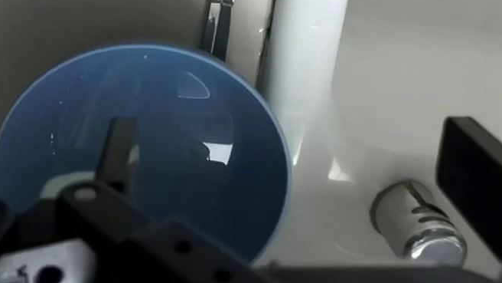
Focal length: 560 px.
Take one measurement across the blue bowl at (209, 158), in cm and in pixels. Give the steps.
Real span: about 15.9 cm
Opposite edges: (11, 110), (289, 171)
Span in the image = sqrt((289 - 11)^2 + (171 - 110)^2) = 285 px
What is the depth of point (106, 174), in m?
0.13
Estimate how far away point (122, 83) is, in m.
0.36
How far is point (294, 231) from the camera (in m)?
0.40
